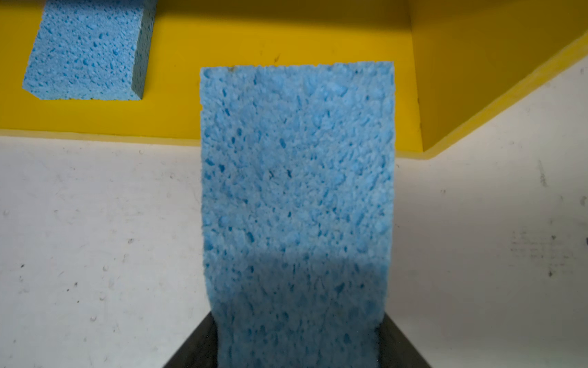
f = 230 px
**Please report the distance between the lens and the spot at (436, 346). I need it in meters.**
~0.150 meters

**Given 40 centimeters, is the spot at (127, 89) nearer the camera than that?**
yes

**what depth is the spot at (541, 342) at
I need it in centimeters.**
~15.1 centimeters

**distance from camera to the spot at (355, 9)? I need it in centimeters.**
~20.4 centimeters

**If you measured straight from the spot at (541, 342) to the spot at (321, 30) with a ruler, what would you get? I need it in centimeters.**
~26.6 centimeters

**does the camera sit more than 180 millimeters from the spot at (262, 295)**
no

